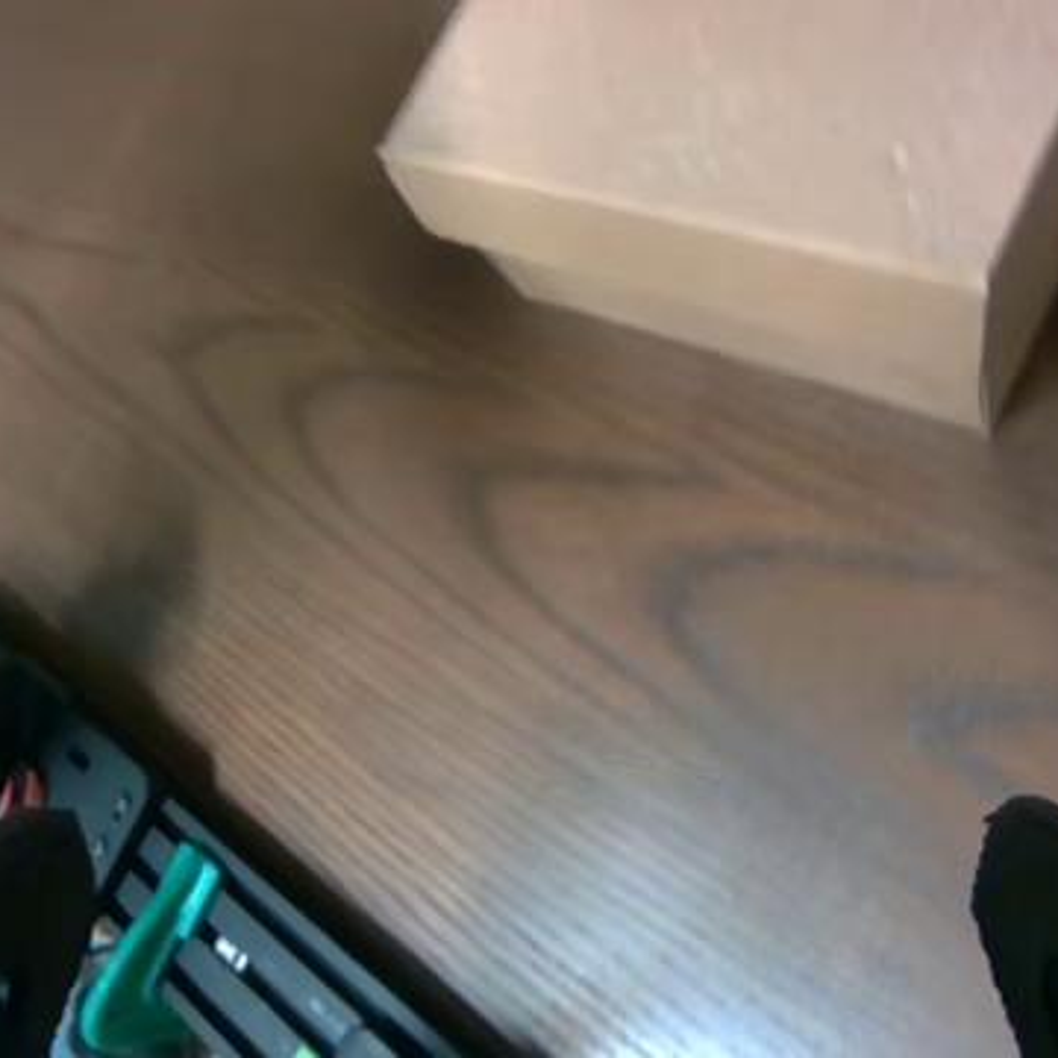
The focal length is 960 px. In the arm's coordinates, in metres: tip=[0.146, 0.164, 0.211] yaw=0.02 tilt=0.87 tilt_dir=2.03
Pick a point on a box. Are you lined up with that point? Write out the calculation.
Box: at (777, 177)
Where the gripper would land, going straight down: (862, 867)
Gap right in the picture ≈ 0.011 m, after correcting for the viewing angle (in raw pixels, the point is left of the landing spot)
Gap up in the picture ≈ 0.168 m
Picture right, in the arm's axes = (cos(yaw), sin(yaw)) = (cos(0.02), sin(0.02)) = (1.000, 0.020)
Picture up, in the arm's axes = (-sin(yaw), cos(yaw)) = (-0.020, 1.000)
Move = gap right · picture right + gap up · picture up = 0.011 · (1.000, 0.020) + 0.168 · (-0.020, 1.000) = (0.008, 0.168) m
New position = tip + move = (0.146, 0.164) + (0.008, 0.168) = (0.154, 0.332) m
Distance to move = √(0.008² + 0.168²) = 0.168 m
Lined up (within 0.02 m)? 0.168 ≥ 0.02, so no
